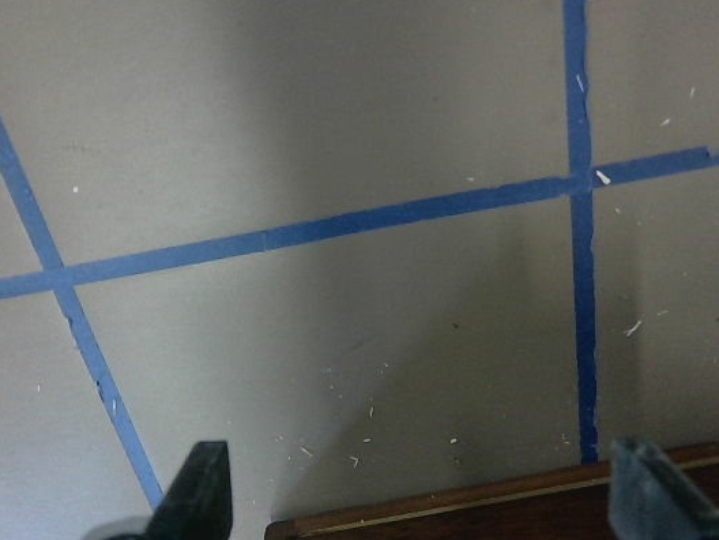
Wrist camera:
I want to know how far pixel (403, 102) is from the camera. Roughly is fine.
262 mm
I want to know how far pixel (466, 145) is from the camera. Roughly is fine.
269 mm
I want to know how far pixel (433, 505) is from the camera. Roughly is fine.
337 mm
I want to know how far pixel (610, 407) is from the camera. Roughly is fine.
324 mm
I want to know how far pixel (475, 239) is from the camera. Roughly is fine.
287 mm
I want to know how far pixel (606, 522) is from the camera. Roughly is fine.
304 mm
